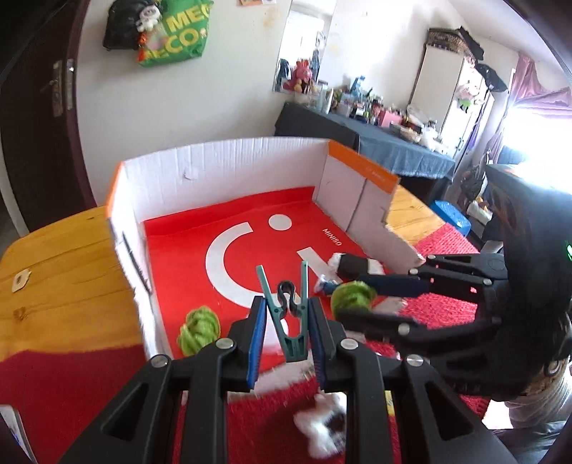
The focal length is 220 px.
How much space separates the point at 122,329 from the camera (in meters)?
0.159

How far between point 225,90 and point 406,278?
1285mm

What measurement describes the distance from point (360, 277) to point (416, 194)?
169.3cm

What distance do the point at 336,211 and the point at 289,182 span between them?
0.083 meters

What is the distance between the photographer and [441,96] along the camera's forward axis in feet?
3.707

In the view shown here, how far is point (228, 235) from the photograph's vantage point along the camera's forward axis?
0.269 meters

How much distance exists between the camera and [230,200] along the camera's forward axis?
278 millimetres

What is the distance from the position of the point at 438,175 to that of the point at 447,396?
5.450 feet

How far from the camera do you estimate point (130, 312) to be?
17.5 centimetres

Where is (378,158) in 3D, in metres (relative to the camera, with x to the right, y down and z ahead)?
(0.419, -0.409, 0.884)

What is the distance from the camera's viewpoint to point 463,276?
0.120 m

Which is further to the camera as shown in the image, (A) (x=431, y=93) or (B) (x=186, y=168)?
(A) (x=431, y=93)

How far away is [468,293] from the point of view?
117mm

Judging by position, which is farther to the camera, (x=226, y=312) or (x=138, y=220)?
(x=138, y=220)

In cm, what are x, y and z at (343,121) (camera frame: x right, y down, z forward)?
(27.4, -60.8, 90.4)

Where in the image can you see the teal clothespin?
(289, 321)

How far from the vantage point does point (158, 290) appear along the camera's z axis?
0.637ft

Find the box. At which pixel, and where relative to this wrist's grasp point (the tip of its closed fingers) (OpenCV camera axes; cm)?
(228,167), offset (-7.0, -13.3, 11.9)

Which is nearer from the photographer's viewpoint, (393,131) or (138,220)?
(138,220)
